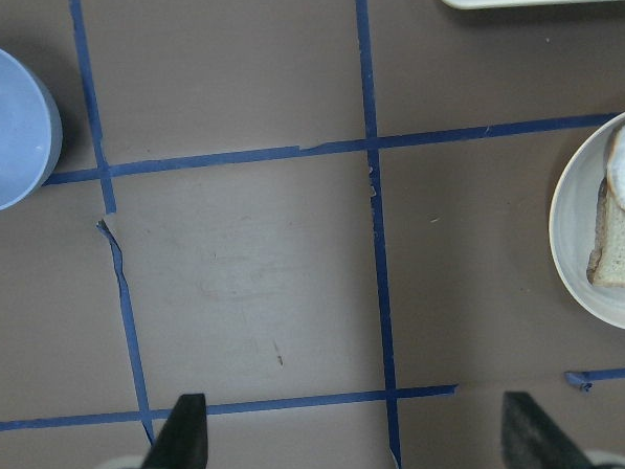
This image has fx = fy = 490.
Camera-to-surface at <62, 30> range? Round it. 42 cm
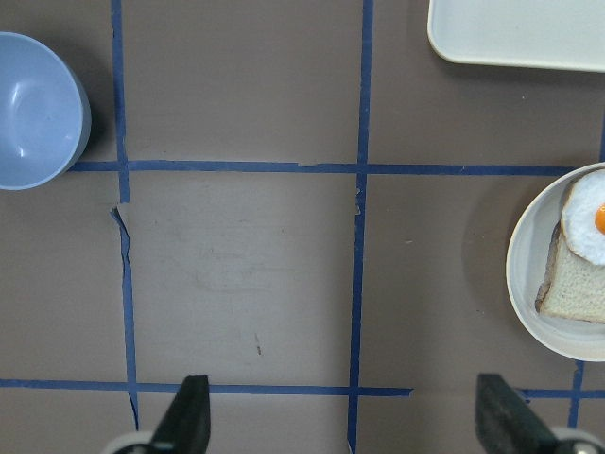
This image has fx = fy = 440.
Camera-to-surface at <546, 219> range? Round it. 44 cm
